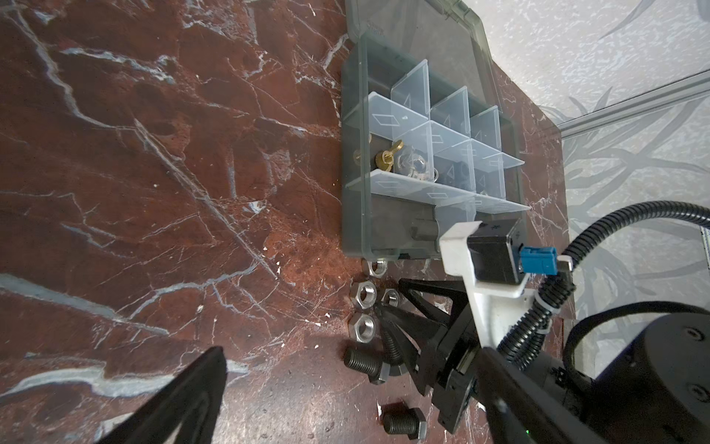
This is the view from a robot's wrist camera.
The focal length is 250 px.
(1) Is the containers at (x=448, y=111) on the left or right of the gripper as seen in the photo?
Solution: right
(2) Approach-axis distance from fingertips to the containers at (x=448, y=111), please.
Solution: 11 in
(3) need to line the fingers up with the brass wing nut at (x=387, y=155), which way, left or right?
Solution: right
(4) distance camera the brass wing nut at (x=387, y=155)
Solution: 11 in
